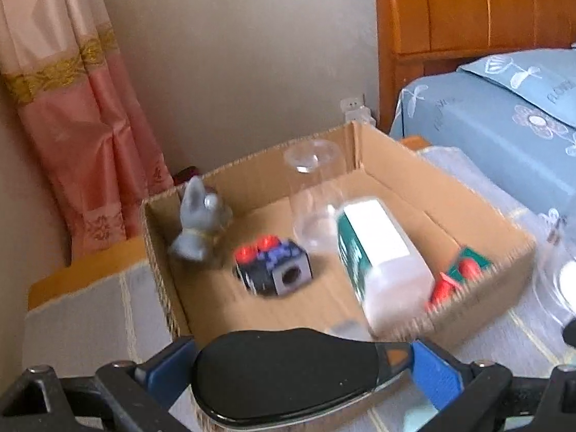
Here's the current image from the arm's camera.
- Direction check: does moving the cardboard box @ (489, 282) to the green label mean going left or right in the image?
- Left
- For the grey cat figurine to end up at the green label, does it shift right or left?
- Right
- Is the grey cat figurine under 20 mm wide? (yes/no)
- No
